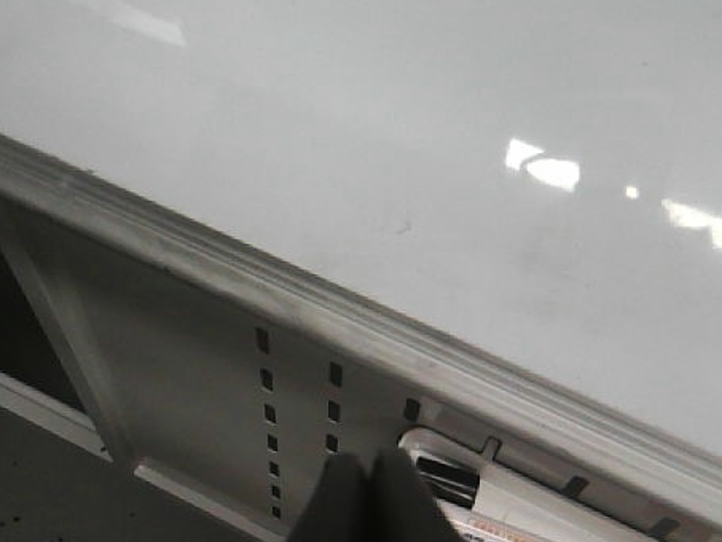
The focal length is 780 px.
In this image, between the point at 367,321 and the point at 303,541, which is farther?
the point at 367,321

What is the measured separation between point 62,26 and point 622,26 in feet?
0.542

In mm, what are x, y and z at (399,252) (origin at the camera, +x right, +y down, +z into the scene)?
(11, -5, 226)

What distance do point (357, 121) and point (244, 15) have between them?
0.045 m

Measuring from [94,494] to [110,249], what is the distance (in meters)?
0.882

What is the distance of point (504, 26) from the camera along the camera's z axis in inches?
8.16

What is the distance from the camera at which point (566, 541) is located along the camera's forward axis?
1.104 feet

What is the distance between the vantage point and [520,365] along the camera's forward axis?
220 millimetres

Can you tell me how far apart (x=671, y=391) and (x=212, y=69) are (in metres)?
0.159

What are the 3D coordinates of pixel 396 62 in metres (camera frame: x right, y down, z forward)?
(0.010, -0.057, 0.217)

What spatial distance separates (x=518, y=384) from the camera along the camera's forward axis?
220 millimetres

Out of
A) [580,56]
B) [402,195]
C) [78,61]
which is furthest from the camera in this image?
[78,61]

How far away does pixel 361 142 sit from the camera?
0.735 feet

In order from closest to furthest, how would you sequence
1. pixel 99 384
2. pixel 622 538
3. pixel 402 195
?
1. pixel 402 195
2. pixel 622 538
3. pixel 99 384

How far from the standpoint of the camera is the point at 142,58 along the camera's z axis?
240 mm

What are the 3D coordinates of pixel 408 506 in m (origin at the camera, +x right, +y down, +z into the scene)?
(0.006, 0.029, 0.094)

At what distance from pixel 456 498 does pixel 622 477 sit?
0.490 ft

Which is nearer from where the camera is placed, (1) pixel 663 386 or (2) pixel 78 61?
(1) pixel 663 386

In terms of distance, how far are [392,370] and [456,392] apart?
0.064 ft

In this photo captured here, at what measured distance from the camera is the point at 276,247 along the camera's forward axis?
0.780ft

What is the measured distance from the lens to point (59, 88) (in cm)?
25.1

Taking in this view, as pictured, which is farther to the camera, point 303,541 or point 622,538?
point 622,538

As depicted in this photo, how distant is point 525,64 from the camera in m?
0.207
